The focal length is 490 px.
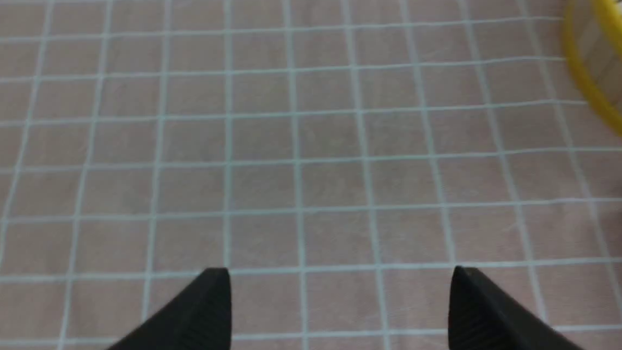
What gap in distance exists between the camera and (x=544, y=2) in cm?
40.1

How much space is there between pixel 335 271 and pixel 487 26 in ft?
0.769

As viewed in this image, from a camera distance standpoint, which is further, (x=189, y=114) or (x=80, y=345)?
(x=189, y=114)

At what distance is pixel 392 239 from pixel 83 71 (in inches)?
10.35

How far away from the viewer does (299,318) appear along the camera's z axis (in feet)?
0.972

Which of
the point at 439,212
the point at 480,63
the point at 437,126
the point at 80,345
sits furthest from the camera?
the point at 480,63

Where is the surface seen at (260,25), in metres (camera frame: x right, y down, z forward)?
(-0.041, -0.120, 0.395)

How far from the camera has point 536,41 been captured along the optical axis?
0.384 meters

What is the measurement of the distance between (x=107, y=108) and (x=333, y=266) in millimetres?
202

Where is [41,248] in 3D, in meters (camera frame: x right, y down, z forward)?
(-0.171, 0.047, 0.320)

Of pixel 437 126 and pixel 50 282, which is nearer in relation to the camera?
pixel 50 282

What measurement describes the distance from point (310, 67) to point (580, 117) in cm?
20.2

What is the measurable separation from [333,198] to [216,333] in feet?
0.748

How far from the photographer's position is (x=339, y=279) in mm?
306

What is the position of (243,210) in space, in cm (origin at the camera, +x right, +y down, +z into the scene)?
(-4.5, 2.4, 32.8)

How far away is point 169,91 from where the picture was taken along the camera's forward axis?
37.1 cm

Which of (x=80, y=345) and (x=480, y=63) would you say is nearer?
(x=80, y=345)

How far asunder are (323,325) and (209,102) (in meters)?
0.180

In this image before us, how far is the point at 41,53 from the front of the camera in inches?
15.27

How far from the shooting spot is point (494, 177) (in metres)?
0.336

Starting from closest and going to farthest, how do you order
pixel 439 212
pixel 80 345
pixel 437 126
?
pixel 80 345 → pixel 439 212 → pixel 437 126

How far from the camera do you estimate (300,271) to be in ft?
1.014

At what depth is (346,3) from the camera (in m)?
0.404
